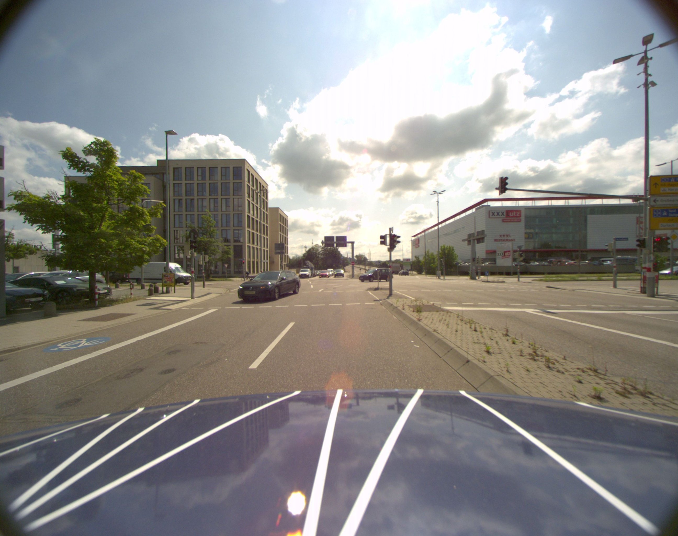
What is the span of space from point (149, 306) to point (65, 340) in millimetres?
5089

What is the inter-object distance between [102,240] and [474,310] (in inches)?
573

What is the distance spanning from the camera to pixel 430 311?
25.1 feet

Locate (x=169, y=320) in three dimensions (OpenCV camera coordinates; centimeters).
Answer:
(-581, 171, 810)

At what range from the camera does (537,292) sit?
15320mm

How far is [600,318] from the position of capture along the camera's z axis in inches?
307

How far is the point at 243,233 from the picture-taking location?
5335 cm

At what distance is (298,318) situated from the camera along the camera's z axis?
7879 mm

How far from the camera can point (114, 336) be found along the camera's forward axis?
6.36 metres

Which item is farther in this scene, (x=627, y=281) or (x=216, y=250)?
(x=216, y=250)

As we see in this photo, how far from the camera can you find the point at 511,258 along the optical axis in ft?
142

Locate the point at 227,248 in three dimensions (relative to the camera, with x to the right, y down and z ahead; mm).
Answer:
(-20478, -4057, 43309)

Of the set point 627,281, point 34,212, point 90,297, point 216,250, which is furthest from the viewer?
point 216,250

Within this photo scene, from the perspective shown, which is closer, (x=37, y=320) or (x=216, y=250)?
(x=37, y=320)

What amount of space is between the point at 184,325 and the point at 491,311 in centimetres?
1057

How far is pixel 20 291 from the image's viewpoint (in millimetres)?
9540

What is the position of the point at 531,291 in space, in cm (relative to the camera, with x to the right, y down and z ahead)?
(1279, 138, 1588)

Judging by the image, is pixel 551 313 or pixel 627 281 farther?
pixel 627 281

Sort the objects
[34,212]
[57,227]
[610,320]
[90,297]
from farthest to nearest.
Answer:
[90,297] > [57,227] > [34,212] > [610,320]

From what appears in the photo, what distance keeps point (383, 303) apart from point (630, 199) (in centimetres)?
1473

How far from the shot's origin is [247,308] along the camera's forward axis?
10.3m

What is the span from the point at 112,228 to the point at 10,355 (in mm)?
8279

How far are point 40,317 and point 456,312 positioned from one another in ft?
49.8
